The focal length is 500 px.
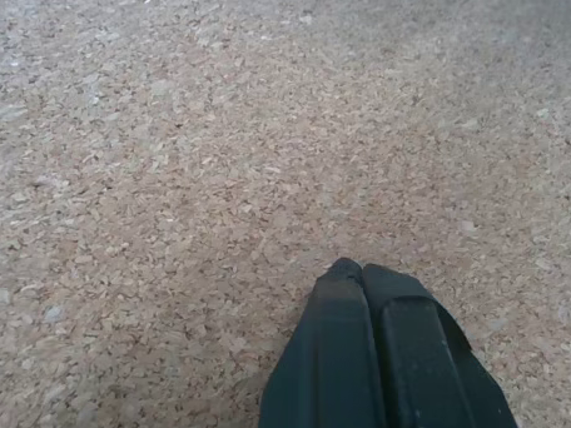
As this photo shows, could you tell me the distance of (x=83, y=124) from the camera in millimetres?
126

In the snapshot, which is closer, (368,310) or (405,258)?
(368,310)

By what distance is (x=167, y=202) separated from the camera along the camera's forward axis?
0.375 feet

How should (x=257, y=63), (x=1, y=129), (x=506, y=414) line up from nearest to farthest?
(x=506, y=414)
(x=1, y=129)
(x=257, y=63)

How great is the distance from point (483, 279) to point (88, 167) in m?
0.095

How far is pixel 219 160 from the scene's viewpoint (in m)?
0.123

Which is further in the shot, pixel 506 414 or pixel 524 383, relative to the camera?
pixel 524 383

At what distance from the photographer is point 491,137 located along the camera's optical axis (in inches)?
5.38

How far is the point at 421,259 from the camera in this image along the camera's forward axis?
111 mm

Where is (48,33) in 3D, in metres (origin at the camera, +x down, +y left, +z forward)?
(-0.051, 0.066, 0.144)

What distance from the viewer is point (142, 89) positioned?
0.442 ft

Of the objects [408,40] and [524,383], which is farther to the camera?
[408,40]

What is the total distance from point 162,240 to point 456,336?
6.5cm

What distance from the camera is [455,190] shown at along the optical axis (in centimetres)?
12.4

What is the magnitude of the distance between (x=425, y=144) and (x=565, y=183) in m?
0.040

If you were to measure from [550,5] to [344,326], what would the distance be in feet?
0.560

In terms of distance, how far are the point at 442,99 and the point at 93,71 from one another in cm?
9.8

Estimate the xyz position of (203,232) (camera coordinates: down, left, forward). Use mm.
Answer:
(4, 18, 111)

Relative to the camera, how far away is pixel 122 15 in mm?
152

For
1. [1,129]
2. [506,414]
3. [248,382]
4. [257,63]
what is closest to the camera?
[506,414]

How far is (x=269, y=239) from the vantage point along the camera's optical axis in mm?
111

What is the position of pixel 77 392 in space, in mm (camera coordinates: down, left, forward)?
(32, 37, 89)

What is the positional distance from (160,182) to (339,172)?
0.043m
